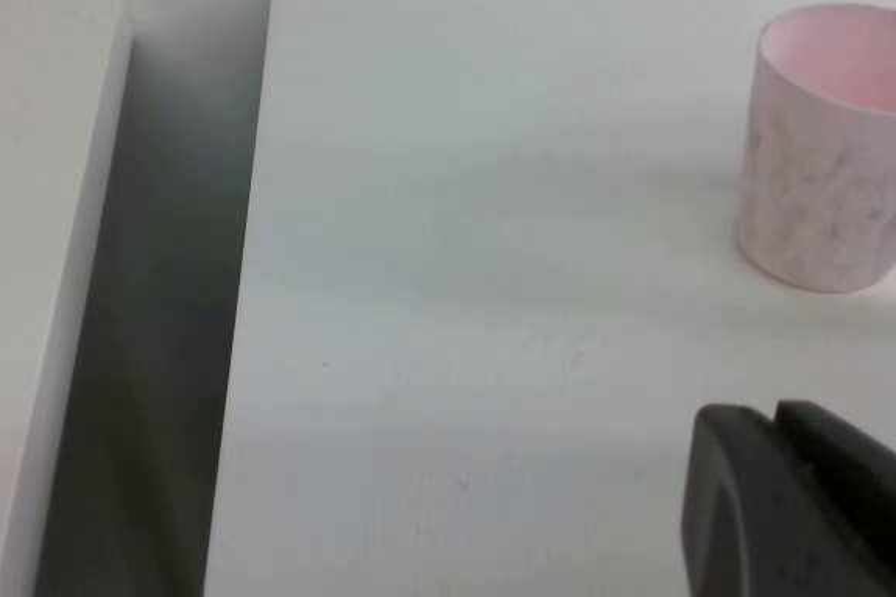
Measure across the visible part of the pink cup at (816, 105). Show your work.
Physical span ≈ 10.3 cm
Edges: (816, 5), (816, 290)
Apparent span = 290 − 5 = 285 px
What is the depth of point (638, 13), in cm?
53.4
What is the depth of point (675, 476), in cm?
29.1
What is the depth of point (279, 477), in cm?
29.2
